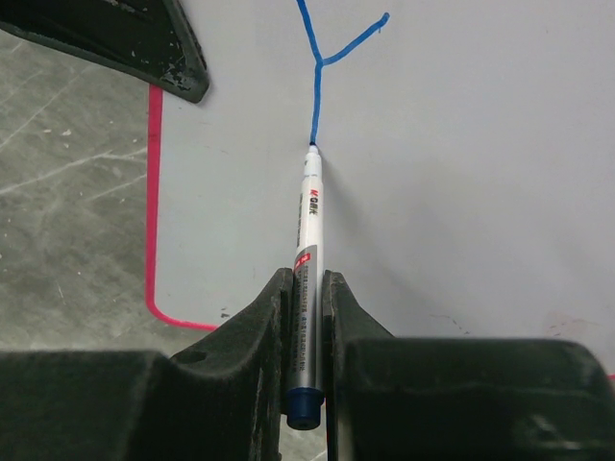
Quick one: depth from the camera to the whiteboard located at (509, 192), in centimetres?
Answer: Around 22.8cm
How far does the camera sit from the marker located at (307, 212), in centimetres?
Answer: Around 17.0cm
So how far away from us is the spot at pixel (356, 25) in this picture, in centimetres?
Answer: Around 17.0cm
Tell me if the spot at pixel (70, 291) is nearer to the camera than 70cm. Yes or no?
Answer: Yes
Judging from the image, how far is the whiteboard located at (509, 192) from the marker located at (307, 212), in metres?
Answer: Around 0.129m
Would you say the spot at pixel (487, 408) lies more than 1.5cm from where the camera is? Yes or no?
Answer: Yes
